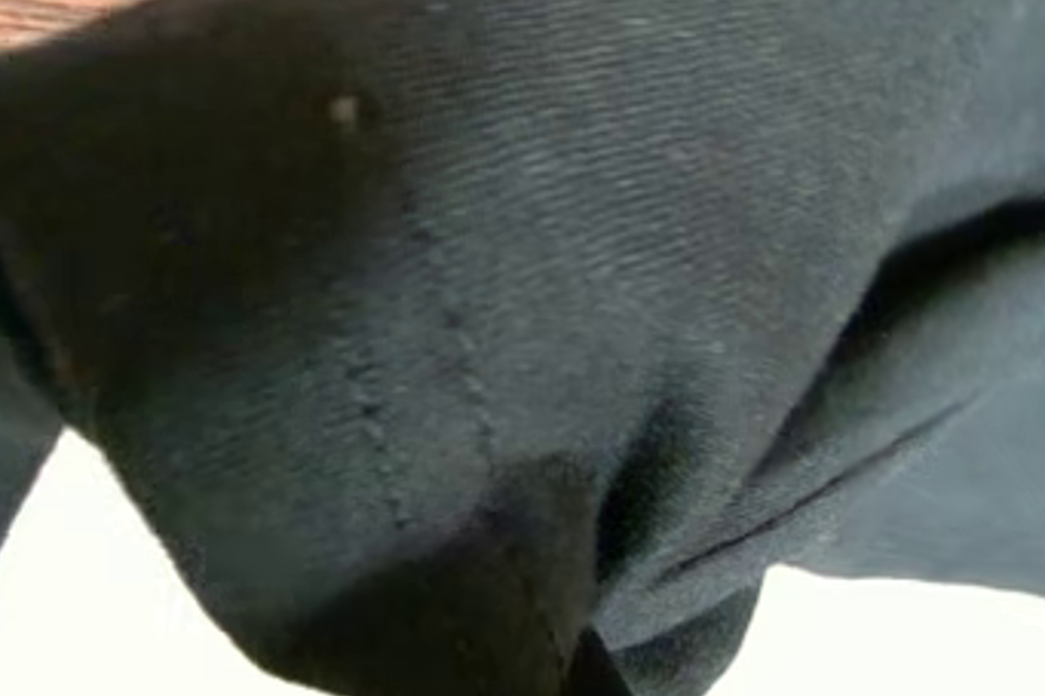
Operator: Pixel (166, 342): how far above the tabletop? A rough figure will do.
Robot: About 12 cm.
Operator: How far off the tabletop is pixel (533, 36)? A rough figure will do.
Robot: About 7 cm.
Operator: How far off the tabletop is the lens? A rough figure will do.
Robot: About 20 cm.
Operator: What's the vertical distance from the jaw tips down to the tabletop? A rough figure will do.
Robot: About 13 cm.
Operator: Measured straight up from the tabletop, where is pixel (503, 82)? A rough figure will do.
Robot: About 8 cm.
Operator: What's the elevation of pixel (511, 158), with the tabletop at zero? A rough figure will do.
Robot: About 8 cm.
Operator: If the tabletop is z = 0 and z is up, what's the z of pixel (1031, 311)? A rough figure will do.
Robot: About 2 cm.
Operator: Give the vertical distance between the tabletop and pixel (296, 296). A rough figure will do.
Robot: About 11 cm.
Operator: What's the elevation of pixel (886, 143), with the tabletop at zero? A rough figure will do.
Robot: About 5 cm.
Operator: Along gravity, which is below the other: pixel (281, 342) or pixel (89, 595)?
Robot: Pixel (89, 595).
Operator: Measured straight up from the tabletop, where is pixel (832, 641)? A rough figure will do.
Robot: About 0 cm.
